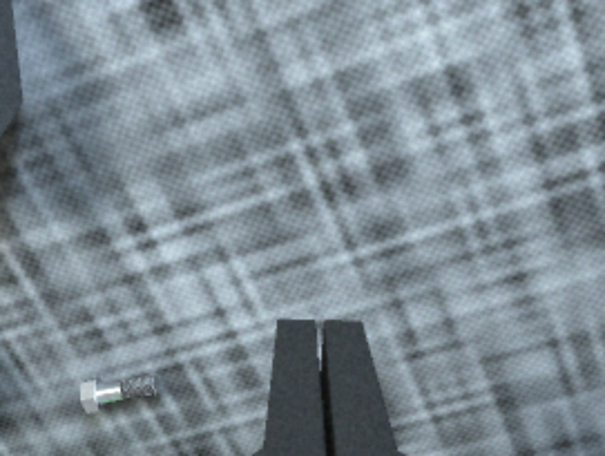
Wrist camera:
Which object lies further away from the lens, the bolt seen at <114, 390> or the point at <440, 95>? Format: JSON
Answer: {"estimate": "bolt seen at <114, 390>"}
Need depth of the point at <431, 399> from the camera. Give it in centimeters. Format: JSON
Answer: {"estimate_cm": 28.7}
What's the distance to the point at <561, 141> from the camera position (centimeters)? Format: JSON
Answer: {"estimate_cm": 23.9}
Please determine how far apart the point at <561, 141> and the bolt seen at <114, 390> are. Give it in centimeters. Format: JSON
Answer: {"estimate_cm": 14.7}
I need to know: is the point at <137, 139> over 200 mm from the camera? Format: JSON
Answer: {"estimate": true}
